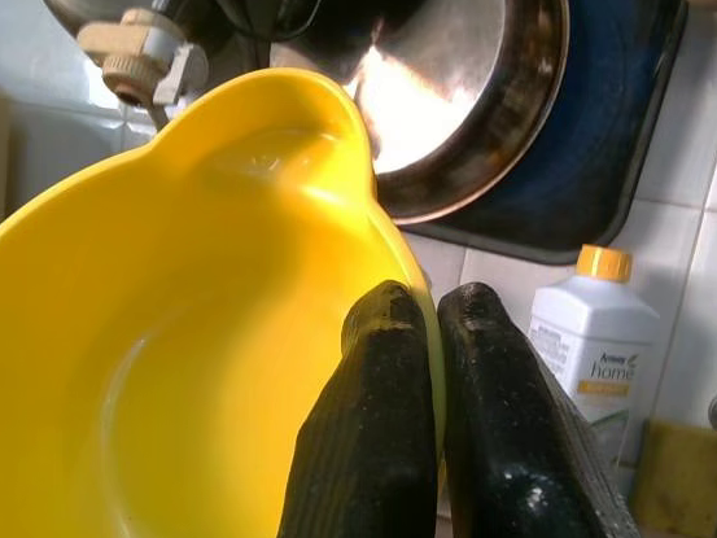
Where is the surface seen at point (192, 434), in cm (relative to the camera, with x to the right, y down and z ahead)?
(-4.6, 4.6, 14.5)

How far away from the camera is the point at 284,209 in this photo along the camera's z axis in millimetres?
145

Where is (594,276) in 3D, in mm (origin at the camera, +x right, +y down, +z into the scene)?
(183, 6, 399)

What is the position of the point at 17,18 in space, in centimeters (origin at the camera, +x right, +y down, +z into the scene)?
(-38.1, -27.9, 60.4)

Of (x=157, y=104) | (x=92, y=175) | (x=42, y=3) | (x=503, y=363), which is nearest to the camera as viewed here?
(x=503, y=363)

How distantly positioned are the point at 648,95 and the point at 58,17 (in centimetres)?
48.6

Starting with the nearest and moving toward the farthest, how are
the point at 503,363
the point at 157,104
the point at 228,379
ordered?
the point at 503,363, the point at 228,379, the point at 157,104

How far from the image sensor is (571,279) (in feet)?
1.362

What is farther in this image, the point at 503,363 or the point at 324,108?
the point at 324,108

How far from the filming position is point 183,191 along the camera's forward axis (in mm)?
141

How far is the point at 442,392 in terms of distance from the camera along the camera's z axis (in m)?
0.076

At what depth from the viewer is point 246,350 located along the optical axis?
5.88 inches

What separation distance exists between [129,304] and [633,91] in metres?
0.404

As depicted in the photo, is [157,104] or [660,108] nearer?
[157,104]

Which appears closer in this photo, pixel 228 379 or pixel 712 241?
pixel 228 379

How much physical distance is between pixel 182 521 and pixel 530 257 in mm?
391

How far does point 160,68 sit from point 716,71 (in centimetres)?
43.8

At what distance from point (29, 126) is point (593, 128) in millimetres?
597

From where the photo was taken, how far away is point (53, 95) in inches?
23.67

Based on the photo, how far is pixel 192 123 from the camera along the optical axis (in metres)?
0.130

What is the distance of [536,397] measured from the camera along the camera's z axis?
63 millimetres

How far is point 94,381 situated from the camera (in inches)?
5.76

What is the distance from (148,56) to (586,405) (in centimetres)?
38.6
